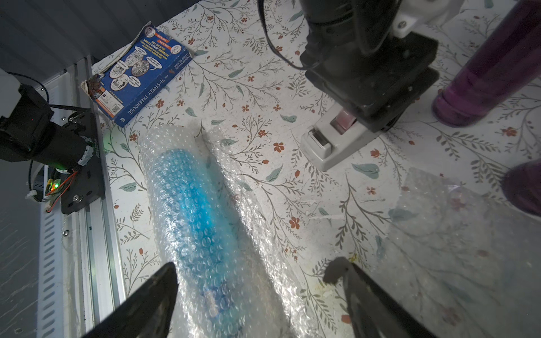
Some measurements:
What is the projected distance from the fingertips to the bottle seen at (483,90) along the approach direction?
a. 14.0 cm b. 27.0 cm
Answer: a.
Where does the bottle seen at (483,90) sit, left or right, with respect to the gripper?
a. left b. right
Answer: b.
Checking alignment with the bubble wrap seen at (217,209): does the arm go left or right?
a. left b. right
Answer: a.
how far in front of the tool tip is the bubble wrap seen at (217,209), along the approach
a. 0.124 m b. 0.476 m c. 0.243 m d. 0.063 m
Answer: a.
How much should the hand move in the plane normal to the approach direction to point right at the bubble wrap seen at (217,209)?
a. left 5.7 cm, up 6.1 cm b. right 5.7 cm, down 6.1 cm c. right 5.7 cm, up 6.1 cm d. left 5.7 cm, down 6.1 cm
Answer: d.
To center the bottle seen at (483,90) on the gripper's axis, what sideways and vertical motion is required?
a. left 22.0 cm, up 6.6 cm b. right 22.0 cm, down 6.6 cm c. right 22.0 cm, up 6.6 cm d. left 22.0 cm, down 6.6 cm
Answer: c.
